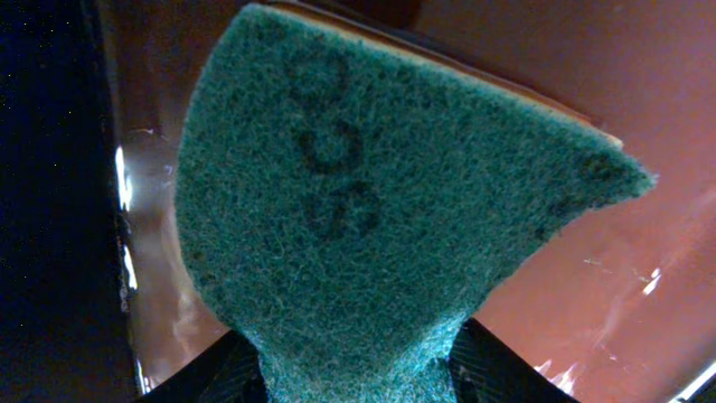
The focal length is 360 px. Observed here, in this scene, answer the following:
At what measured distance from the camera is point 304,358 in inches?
2.87

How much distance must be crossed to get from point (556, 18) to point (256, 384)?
97 mm

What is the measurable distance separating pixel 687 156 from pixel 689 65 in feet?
0.075

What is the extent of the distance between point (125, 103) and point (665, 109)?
0.383 ft

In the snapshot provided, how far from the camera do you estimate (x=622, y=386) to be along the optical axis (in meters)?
0.133

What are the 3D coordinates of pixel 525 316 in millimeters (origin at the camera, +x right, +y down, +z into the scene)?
(51, 35, 112)

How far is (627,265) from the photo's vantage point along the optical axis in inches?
4.10

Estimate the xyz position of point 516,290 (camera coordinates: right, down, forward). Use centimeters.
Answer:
(4.6, 2.6, 10.6)

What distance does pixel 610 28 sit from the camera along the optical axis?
0.072 m

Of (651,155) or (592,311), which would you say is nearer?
(651,155)

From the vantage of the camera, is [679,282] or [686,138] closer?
[686,138]

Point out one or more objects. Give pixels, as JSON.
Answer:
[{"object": "green scouring sponge", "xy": [358, 202]}]

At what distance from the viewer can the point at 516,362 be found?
6.8 centimetres

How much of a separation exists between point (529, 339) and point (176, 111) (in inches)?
4.73

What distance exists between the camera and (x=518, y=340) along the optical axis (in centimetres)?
11.7

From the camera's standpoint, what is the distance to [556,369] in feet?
0.413

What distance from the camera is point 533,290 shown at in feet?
0.350

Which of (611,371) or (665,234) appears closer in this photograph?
(665,234)
